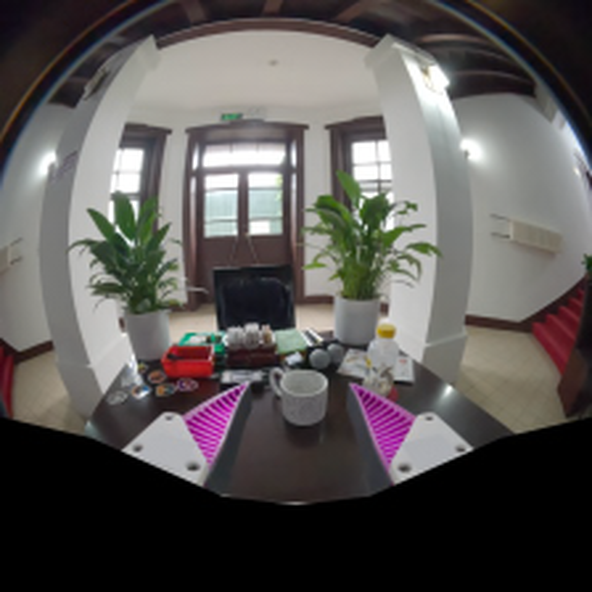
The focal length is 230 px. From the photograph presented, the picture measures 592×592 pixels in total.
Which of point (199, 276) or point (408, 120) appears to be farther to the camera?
point (199, 276)

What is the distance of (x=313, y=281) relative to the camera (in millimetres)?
3615

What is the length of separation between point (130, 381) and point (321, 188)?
345.5 cm

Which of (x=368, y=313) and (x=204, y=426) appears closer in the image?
(x=204, y=426)

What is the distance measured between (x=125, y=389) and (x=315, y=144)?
376.7cm

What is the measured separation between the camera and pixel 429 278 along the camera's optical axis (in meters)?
1.196

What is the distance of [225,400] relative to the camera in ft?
0.390

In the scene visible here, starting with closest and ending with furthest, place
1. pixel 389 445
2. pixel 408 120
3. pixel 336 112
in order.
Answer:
pixel 389 445, pixel 408 120, pixel 336 112

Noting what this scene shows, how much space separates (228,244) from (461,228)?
3.342m

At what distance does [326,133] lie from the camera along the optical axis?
3.014m

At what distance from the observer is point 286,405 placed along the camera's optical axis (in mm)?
399

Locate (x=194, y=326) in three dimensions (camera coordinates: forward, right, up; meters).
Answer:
(2.788, -1.335, -0.405)

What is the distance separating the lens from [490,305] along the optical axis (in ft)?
7.734

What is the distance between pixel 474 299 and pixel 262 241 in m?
3.408

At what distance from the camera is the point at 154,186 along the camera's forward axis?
8.801 feet

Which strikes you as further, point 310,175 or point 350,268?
point 310,175

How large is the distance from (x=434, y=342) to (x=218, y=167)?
3.805 meters

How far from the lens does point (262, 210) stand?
360.6 cm

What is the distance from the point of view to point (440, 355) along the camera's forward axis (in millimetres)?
1273

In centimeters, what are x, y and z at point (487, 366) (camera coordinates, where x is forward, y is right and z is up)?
(152.2, 180.6, -67.1)

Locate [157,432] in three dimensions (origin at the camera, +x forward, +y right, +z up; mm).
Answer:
(73, -61, -60)

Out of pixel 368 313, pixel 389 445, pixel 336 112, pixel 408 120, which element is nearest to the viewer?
pixel 389 445

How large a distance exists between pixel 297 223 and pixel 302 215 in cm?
14.6
